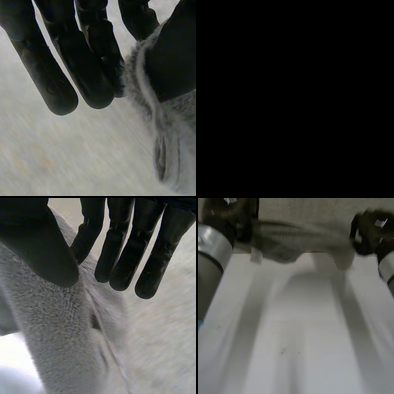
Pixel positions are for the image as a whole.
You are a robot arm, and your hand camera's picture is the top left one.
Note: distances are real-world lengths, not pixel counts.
Give an estimate of the distance between pixel 2,124 and pixel 3,148.
=> Approximately 0.064 meters.
Measure pixel 16,86 to pixel 34,112, straight line.
=> Somewhere around 0.087 meters.
How far is pixel 16,86 from me, looking through this camera?
=> Approximately 0.678 meters.
Find the distance between pixel 3,148 and the camera.
=> Estimated at 0.642 meters.
